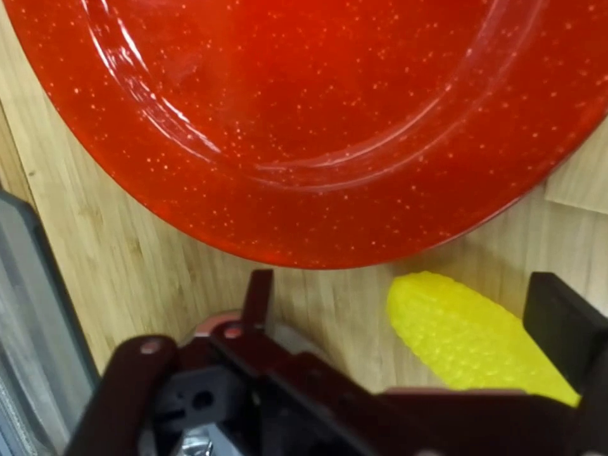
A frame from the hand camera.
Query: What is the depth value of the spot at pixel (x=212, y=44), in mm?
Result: Roughly 207 millimeters.
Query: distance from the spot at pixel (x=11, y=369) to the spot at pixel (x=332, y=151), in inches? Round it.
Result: About 10 inches, straight-line.
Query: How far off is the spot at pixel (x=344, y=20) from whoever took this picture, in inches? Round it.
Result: It's 7 inches away.
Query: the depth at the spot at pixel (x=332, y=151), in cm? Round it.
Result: The depth is 20 centimeters.
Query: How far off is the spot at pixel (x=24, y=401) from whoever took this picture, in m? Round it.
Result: 0.31 meters or so.
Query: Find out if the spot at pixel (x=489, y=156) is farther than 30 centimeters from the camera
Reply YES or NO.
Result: NO
